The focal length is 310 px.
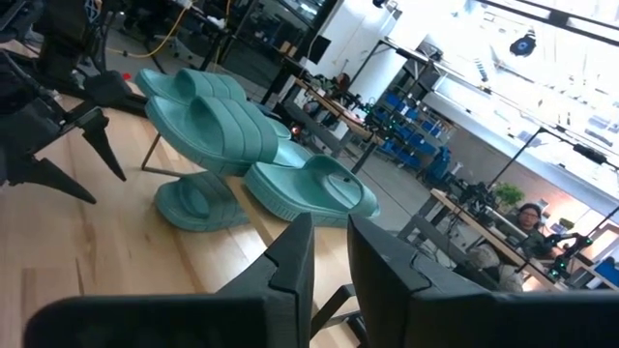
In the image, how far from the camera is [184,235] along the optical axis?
46.4 centimetres

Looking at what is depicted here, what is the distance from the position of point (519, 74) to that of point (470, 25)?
98.3 cm

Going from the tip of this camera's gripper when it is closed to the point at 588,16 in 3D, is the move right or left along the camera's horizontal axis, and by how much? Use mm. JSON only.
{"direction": "right", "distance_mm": 1931}

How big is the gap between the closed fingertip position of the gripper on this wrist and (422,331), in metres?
0.06

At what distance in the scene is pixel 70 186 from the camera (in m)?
0.36

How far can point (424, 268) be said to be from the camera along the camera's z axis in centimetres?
6.7

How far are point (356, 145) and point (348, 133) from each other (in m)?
0.28

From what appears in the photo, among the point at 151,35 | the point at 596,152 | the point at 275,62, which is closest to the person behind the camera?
the point at 596,152

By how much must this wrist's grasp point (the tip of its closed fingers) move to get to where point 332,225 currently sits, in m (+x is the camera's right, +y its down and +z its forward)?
(0.020, 0.049, 0.285)

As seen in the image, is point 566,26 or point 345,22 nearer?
point 566,26

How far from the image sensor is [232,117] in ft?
1.20

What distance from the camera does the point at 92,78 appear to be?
34.8 centimetres

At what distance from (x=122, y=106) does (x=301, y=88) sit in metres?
3.53

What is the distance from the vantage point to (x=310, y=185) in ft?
1.31

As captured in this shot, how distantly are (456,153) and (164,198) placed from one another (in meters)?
4.95

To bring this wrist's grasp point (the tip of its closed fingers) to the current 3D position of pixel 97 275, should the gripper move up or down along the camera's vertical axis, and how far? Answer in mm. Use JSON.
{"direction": "down", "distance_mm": 93}

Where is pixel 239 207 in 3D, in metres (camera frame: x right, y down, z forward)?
(-0.113, 0.060, 0.521)

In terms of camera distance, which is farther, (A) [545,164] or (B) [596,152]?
(A) [545,164]

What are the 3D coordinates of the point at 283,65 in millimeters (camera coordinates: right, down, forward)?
(-335, -1472, 4379)

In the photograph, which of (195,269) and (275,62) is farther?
(275,62)

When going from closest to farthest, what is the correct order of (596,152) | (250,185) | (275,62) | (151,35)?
1. (250,185)
2. (596,152)
3. (151,35)
4. (275,62)

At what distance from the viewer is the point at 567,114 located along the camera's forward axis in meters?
4.09

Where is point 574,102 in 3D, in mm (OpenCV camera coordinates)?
(3453, -885, 4046)

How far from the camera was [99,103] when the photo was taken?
1.146 ft

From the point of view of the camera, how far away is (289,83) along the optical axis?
4.32 m

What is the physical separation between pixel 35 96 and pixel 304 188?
0.29m

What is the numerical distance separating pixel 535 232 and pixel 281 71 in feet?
11.53
